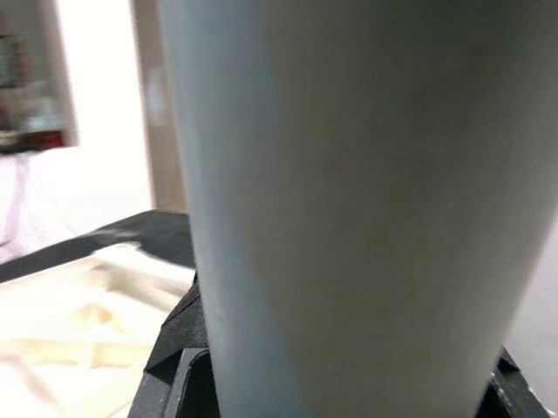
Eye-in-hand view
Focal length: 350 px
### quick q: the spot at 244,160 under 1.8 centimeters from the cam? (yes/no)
no

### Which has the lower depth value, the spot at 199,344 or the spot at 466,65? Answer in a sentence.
The spot at 466,65 is the nearer one.

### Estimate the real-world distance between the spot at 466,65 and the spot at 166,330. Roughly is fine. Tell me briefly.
7 centimeters or so.

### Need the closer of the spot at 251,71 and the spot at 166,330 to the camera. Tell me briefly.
The spot at 251,71, by the look of it.

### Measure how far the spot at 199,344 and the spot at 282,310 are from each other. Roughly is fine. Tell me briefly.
~2 centimeters

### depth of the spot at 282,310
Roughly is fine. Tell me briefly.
5 centimeters from the camera.

